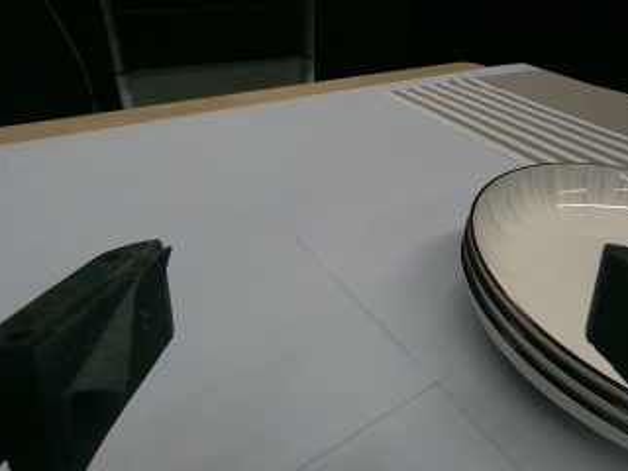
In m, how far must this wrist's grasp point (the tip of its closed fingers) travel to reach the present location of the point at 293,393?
0.091

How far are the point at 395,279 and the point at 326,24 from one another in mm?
1688

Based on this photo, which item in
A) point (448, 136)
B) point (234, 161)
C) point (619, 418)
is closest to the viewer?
point (619, 418)

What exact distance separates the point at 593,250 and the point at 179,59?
162.4 cm

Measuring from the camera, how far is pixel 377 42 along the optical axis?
5.197 feet

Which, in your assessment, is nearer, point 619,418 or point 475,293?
point 619,418

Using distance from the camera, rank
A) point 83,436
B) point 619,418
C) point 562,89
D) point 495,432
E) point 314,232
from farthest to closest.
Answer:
point 562,89 → point 314,232 → point 495,432 → point 619,418 → point 83,436

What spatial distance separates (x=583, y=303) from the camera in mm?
213

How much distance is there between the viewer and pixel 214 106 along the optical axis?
0.453m

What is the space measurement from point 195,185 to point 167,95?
57.77 inches

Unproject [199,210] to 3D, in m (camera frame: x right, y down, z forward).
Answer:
(-0.076, -0.016, 0.287)

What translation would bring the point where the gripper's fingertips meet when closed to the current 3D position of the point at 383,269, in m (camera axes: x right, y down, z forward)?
(0.025, 0.012, 0.131)

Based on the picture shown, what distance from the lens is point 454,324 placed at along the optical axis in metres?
0.210

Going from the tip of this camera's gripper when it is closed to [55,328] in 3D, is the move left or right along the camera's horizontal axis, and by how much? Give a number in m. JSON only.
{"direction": "left", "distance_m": 0.049}

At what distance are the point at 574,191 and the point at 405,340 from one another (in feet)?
0.488

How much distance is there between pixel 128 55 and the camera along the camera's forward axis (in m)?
1.503

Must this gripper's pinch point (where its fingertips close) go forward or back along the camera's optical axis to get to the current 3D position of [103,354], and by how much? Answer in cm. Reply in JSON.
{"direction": "back", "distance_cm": 4.7}

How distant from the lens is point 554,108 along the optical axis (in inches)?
18.31

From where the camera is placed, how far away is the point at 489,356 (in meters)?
0.195

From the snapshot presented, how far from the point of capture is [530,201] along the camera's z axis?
248 mm

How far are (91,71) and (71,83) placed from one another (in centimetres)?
7.6

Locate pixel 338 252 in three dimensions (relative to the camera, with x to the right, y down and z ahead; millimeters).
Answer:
(15, 10, 256)

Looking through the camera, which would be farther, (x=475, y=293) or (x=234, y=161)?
(x=234, y=161)

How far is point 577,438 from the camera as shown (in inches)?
6.39

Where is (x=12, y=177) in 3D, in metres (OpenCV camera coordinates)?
(-0.216, -0.041, 0.315)

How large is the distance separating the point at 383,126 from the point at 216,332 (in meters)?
0.283
